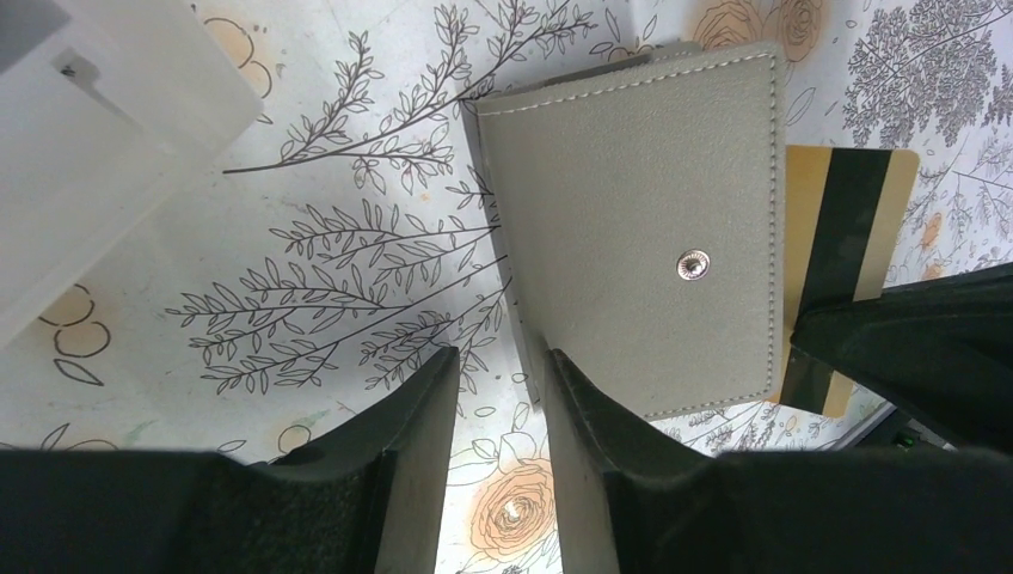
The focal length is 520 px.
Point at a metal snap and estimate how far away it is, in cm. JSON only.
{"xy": [694, 262], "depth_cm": 13.8}
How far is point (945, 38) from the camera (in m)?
0.243
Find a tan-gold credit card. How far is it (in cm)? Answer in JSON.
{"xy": [849, 185], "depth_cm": 13.3}
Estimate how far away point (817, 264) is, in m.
0.144
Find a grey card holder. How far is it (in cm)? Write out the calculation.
Position in the image: (634, 150)
Opposite edges: (509, 263), (782, 211)
Size in the image = sqrt((782 - 509)^2 + (263 - 211)^2) = 278 px
True size ≈ 7.3 cm
Distance from the camera = focal length * true size / size in the image = 520 * 7.3 / 278 = 13.7 cm
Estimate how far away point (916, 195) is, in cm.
27.4
